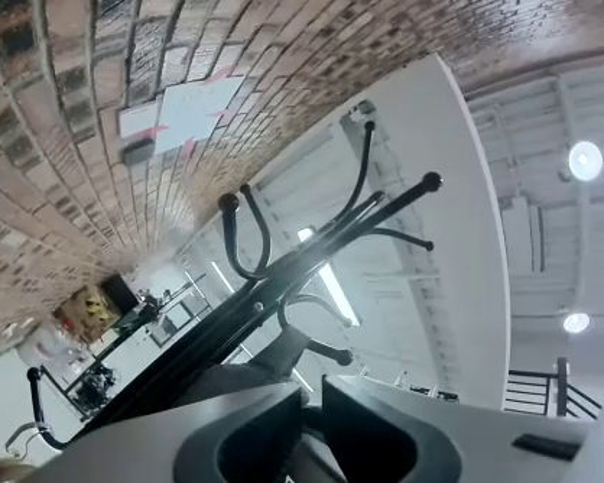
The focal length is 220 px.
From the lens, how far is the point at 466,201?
1.05 metres

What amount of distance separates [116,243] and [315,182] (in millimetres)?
1718

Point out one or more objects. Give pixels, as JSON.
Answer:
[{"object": "ceiling lights", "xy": [587, 162]}]

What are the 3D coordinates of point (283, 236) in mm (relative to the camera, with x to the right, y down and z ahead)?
(-240, -70, 2907)

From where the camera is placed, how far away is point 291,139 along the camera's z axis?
4.633 ft

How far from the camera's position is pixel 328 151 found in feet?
6.12

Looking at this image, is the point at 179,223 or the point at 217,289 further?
the point at 217,289

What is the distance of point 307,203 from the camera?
2.36 meters

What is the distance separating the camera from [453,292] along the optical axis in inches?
54.64

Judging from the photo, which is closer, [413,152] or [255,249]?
[413,152]

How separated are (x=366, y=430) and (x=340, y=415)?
17mm

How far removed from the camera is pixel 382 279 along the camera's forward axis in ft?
7.01

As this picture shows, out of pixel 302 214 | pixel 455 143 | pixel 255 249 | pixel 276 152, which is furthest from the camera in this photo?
pixel 255 249

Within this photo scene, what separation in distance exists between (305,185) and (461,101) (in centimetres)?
157.4

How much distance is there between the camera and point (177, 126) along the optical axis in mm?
549

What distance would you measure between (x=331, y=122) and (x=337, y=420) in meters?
1.67

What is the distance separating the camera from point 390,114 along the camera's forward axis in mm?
1104

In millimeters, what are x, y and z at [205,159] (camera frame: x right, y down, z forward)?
(-428, -373, 930)
